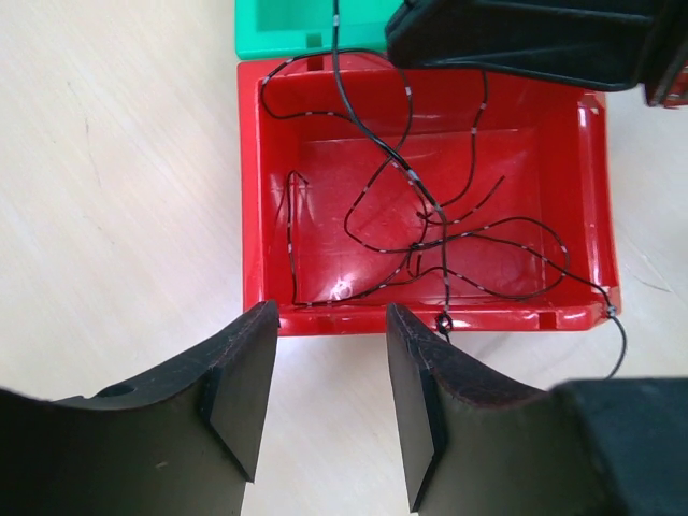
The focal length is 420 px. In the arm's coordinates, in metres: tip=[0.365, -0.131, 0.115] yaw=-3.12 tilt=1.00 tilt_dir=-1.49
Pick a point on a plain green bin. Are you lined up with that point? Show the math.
Plain green bin: at (273, 27)
Spot straight below the gripper: (338, 309)
Error right in the picture ≈ -0.027 m
Error up in the picture ≈ 0.121 m
Picture right, in the arm's axes = (cos(yaw), sin(yaw)) = (cos(-3.12), sin(-3.12)) = (-1.000, -0.022)
Picture up, in the arm's axes = (-sin(yaw), cos(yaw)) = (0.022, -1.000)
Move = error right × picture right + error up × picture up = -0.027 × (-1.000, -0.022) + 0.121 × (0.022, -1.000) = (0.030, -0.120) m
Goal = tip + move = (0.365, -0.131) + (0.030, -0.120) = (0.395, -0.251) m
Length of the move = √(0.030² + (-0.120)²) = 0.124 m
Lined up (within 0.02 m)? 0.124 ≥ 0.02, so no
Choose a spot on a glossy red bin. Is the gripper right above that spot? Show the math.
Glossy red bin: at (541, 133)
Spot straight below the gripper: (338, 309)
Error right in the picture ≈ 0.108 m
Error up in the picture ≈ 0.098 m
Picture right, in the arm's axes = (cos(yaw), sin(yaw)) = (cos(-3.12), sin(-3.12)) = (-1.000, -0.022)
Picture up, in the arm's axes = (-sin(yaw), cos(yaw)) = (0.022, -1.000)
Move = error right × picture right + error up × picture up = 0.108 × (-1.000, -0.022) + 0.098 × (0.022, -1.000) = (-0.106, -0.100) m
Goal = tip + move = (0.365, -0.131) + (-0.106, -0.100) = (0.259, -0.231) m
Length of the move = √((-0.106)² + (-0.100)²) = 0.146 m
Lined up (within 0.02 m)? 0.146 ≥ 0.02, so no
